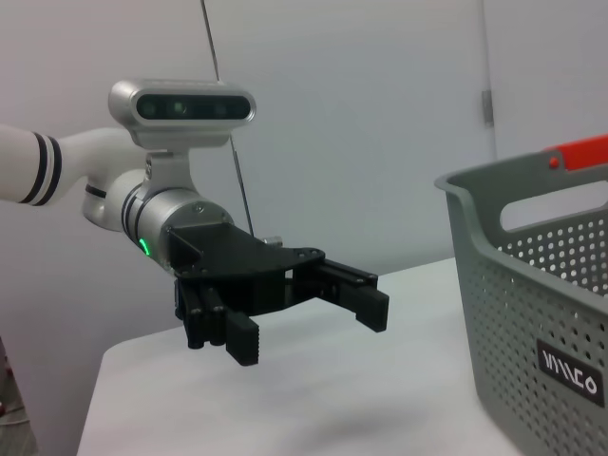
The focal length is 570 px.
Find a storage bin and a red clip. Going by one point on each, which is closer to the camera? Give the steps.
Storage bin: pixel (532, 295), depth ~ 34.9 cm
Red clip: pixel (579, 151), depth ~ 50.2 cm
Compare the depths: 34.9 < 50.2
Closer to the camera: storage bin
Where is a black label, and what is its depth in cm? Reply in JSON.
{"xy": [570, 373], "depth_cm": 32.9}
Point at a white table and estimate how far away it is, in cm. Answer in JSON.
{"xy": [313, 400], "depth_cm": 53.6}
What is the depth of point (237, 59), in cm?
75.5
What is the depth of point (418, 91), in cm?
80.0
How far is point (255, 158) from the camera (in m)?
0.795
